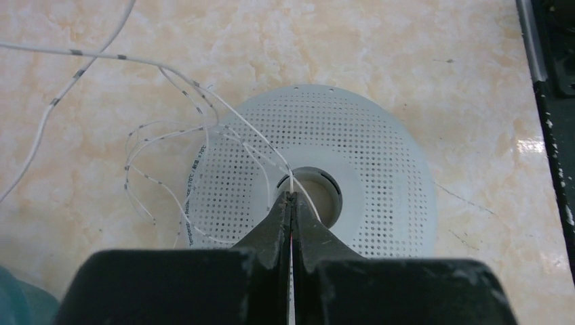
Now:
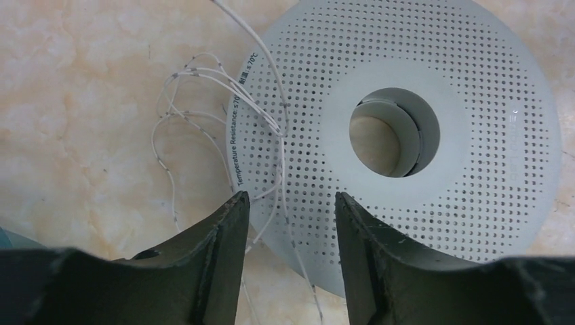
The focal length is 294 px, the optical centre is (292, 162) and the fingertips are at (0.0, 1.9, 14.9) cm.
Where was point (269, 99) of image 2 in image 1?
[213, 180]
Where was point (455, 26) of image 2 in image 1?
[353, 117]
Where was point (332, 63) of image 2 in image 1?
[260, 151]
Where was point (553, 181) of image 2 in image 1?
[432, 236]
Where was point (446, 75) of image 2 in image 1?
[346, 156]
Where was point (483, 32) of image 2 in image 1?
[375, 121]
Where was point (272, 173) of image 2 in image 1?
[215, 236]
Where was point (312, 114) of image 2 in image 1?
[245, 189]
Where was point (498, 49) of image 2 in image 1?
[386, 134]
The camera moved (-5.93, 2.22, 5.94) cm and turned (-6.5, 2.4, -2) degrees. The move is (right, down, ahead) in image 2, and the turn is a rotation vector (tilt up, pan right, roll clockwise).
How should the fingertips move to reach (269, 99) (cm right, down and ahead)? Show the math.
Match in image 1: (213, 180)
Lens distortion: small
Corrected for the turn = (213, 180) rotated by (6.5, -2.4, 2) degrees = (200, 144)
Disparity in x = 200 − 269 = -69 px
Pixels from centre = 200 − 292 = -92 px
Depth = (focal length × move right − pixels from centre × move ahead) / disparity = (294 × (-5.93) − (-92) × 5.94) / (-69) = (-1743.42 − (-546.48)) / (-69) = -1196.94 / (-69) = 17.3 cm
Right of the camera = (x − centre x) × depth / focal length = (269 − 292) × 17.3 / 294 = -1.4 cm
Down from the camera = (y − centre y) × depth / focal length = (99 − 162) × 17.3 / 294 = -3.7 cm
From the fingertips = (right, down, depth) − fingertips = (-1.4, -3.7, 17.3) − (0.0, 1.9, 14.9) = (-1.4, -5.6, 2.4) cm
Would the fingertips close on that exact spot? no
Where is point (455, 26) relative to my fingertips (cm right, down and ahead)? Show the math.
Match in image 1: (353, 117)
Lens distortion: small
Corrected for the turn = (353, 117) rotated by (6.5, -2.4, 2) degrees = (344, 85)
Disparity in x = 344 − 455 = -111 px
Pixels from centre = 344 − 292 = 52 px
Depth = (focal length × move right − pixels from centre × move ahead) / disparity = (294 × (-5.93) − 52 × 5.94) / (-111) = (-1743.42 − 308.88) / (-111) = -2052.3 / (-111) = 18.5 cm
Right of the camera ≈ 10.4 cm
Down from the camera ≈ -8.7 cm
From the fingertips = (right, down, depth) − fingertips = (10.4, -8.7, 18.5) − (0.0, 1.9, 14.9) = (10.4, -10.6, 3.6) cm
Would the fingertips close on that exact spot? no
